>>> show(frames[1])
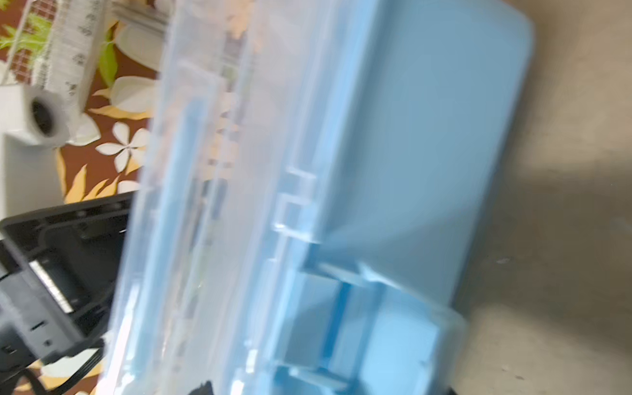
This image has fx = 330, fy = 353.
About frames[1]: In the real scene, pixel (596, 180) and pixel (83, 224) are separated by 8.9 inches, point to point.
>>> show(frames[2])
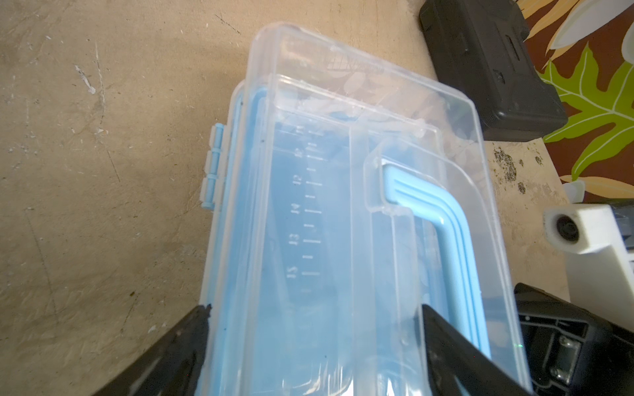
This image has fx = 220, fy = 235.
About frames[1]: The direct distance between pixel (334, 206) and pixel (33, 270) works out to 5.8 inches.
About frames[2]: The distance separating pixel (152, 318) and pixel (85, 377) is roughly 1.7 inches.
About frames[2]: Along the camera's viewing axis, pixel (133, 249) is 6.4 inches out.
